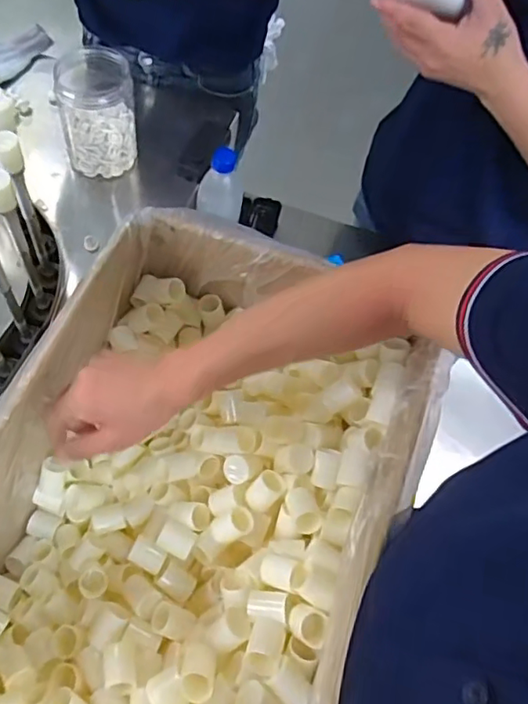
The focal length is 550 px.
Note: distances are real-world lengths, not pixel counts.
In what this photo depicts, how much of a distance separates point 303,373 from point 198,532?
0.188 metres

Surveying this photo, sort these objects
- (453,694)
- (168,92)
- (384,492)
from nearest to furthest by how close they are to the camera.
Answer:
1. (453,694)
2. (384,492)
3. (168,92)

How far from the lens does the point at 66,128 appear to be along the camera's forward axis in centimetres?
70.7

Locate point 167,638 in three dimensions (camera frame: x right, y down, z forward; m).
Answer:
(-0.090, 0.260, 0.491)

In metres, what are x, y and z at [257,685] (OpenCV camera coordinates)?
(-0.008, 0.260, 0.433)

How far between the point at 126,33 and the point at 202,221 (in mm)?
456

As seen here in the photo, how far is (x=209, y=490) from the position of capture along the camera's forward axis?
555mm

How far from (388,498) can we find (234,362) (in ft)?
0.513

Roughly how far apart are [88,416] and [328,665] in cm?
25.5

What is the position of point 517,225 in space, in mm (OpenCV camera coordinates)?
(322, -166, 766)

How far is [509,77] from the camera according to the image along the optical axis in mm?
543

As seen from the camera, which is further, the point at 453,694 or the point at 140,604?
the point at 140,604

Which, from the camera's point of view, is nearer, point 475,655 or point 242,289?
point 475,655

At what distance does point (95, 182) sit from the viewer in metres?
0.753

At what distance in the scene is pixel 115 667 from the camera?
0.451m

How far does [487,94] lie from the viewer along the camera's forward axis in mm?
562

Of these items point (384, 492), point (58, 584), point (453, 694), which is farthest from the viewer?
point (58, 584)

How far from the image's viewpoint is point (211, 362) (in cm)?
44.9

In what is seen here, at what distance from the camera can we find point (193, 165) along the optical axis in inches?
30.62

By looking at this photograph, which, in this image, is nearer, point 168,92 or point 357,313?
point 357,313

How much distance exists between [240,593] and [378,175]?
1.907ft

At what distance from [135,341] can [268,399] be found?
156 millimetres

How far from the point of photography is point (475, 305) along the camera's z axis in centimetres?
35.7
